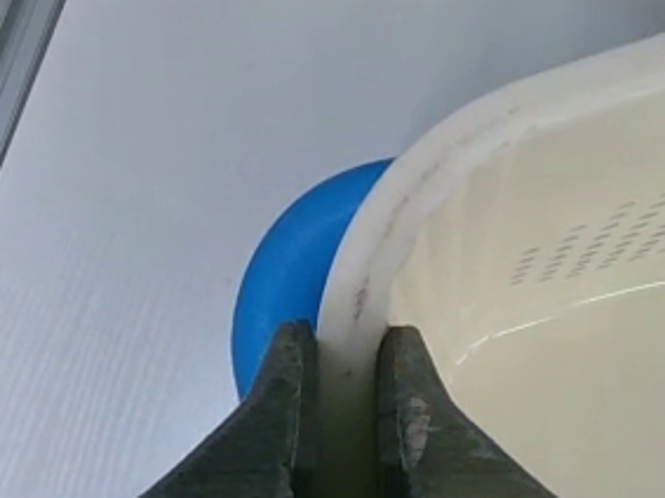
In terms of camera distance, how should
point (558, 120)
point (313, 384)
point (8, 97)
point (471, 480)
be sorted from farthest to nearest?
point (8, 97) > point (558, 120) > point (313, 384) > point (471, 480)

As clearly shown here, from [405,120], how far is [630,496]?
6.10 inches

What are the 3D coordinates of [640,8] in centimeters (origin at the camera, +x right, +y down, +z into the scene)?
(11.5, -9.0, 33.6)

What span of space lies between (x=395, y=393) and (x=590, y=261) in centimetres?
17.1

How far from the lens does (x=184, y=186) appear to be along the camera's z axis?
0.35m

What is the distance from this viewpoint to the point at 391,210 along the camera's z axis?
140 mm

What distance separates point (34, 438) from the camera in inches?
13.87

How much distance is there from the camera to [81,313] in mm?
355

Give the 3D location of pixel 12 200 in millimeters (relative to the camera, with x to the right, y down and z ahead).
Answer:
(-125, -19, 365)

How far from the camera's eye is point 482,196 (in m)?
0.17

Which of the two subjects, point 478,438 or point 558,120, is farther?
point 558,120

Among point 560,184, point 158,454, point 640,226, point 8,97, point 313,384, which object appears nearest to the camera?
point 313,384

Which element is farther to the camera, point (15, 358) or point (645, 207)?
point (15, 358)

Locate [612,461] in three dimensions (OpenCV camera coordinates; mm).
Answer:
(94, 72, 307)

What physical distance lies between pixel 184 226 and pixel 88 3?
0.10m

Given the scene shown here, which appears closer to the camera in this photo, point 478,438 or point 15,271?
point 478,438

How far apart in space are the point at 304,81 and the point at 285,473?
0.28 m

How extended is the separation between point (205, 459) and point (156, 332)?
26.1cm

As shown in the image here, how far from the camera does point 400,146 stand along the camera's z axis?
1.123 ft

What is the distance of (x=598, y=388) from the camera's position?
309 millimetres

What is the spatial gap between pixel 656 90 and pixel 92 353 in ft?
0.86

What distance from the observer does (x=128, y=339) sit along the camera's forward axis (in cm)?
35.0

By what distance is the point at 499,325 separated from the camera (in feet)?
1.02
